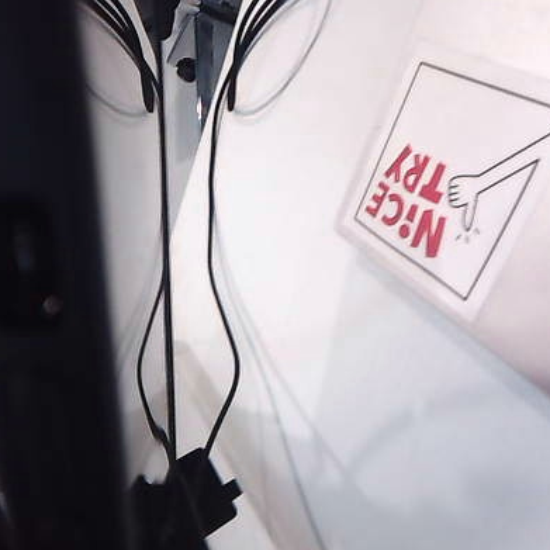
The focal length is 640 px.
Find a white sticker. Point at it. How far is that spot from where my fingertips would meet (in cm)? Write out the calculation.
Where the fingertips would meet: pixel (135, 505), depth ≈ 9.6 cm
White sticker: pixel (476, 132), depth ≈ 25.3 cm
Forward = object depth - fingertip depth = 25.3 - 9.6 = 15.7 cm
Right of the fingertips ≈ 12.0 cm
Down from the fingertips ≈ -8.6 cm
Straight-line distance = sqrt(forward^2 + right^2 + down^2) = sqrt(15.7^2 + 12.0^2 + (-8.6)^2) = 21.6 cm
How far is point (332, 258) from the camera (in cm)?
35.2
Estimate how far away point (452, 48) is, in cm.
26.8
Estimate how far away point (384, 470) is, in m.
0.304
